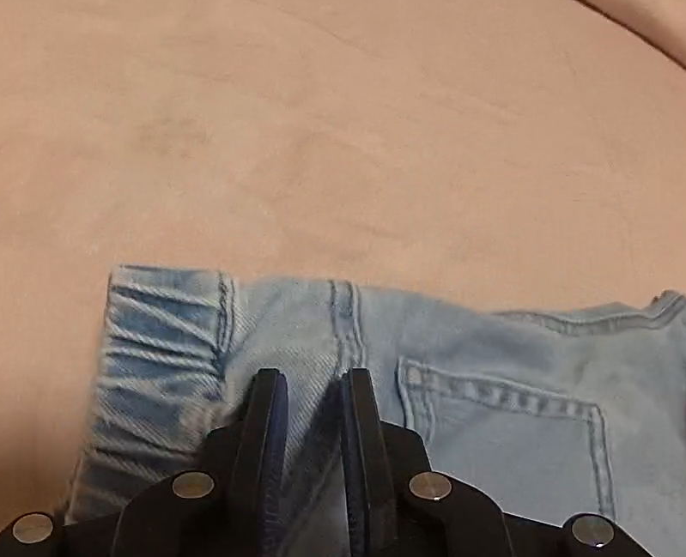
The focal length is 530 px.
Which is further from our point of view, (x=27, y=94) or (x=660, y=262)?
(x=660, y=262)

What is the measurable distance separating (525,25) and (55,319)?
1.442ft

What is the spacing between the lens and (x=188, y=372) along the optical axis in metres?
0.133

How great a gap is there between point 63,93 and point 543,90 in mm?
321

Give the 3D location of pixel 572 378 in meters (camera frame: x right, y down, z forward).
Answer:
(0.089, 0.040, 0.191)

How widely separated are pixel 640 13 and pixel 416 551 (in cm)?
67.2

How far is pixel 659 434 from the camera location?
19.9 cm

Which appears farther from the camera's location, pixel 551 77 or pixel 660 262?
pixel 551 77

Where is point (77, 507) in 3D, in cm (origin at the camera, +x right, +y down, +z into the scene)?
(-6.7, 6.0, 11.4)

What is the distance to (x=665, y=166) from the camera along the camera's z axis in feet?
1.225

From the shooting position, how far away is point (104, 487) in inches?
4.63

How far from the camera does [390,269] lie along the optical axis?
21.7 cm

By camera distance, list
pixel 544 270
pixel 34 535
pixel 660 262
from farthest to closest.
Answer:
pixel 660 262 > pixel 544 270 > pixel 34 535

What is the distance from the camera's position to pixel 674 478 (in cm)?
19.2

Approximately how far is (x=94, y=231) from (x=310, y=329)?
9.2cm

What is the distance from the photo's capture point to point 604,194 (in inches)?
12.19

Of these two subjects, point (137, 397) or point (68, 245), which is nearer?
point (137, 397)

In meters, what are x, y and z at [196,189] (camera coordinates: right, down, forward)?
(-0.059, -0.036, 0.206)

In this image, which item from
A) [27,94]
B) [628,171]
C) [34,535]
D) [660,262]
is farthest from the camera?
[628,171]

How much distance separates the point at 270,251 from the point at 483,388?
3.69 inches

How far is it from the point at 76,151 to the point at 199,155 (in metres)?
0.053

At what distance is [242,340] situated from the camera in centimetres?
14.2

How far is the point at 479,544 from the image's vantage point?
2.61 inches
